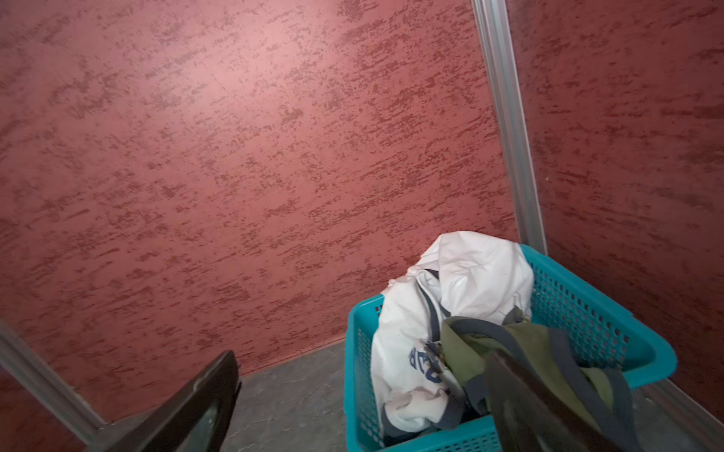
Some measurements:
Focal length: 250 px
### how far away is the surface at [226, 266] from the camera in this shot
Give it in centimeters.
55.0 centimeters

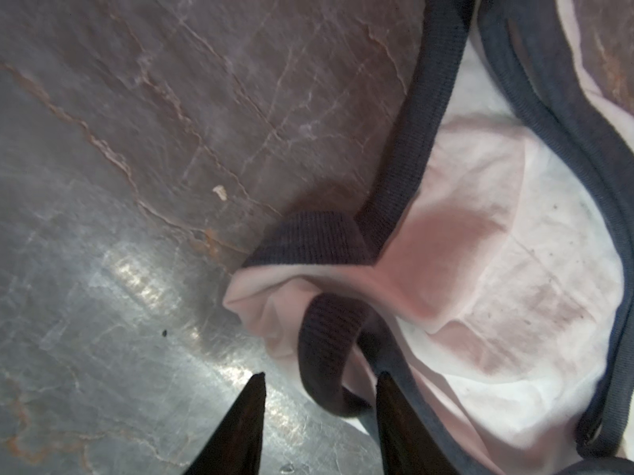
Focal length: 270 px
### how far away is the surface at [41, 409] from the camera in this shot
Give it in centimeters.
10.3 centimeters

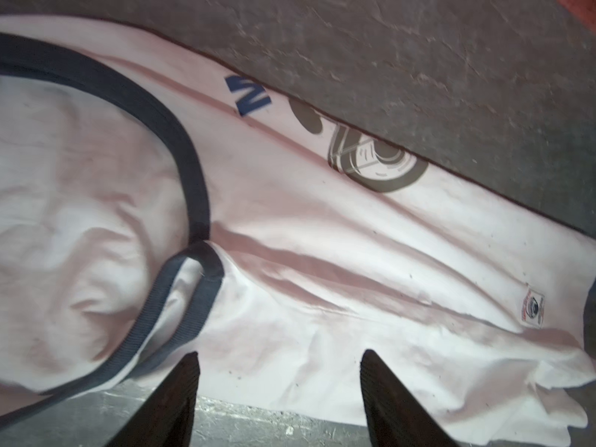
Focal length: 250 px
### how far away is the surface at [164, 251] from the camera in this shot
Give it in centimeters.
18.1 centimeters

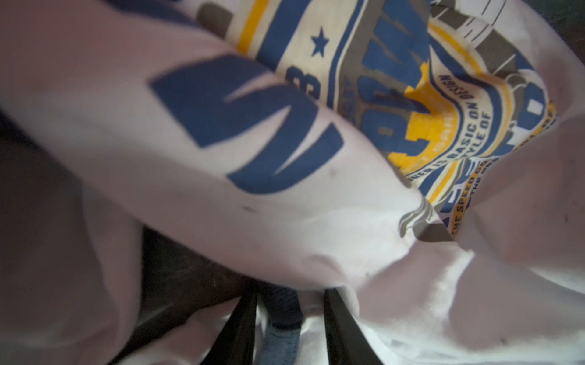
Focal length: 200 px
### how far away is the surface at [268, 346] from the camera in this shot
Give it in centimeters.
9.1 centimeters

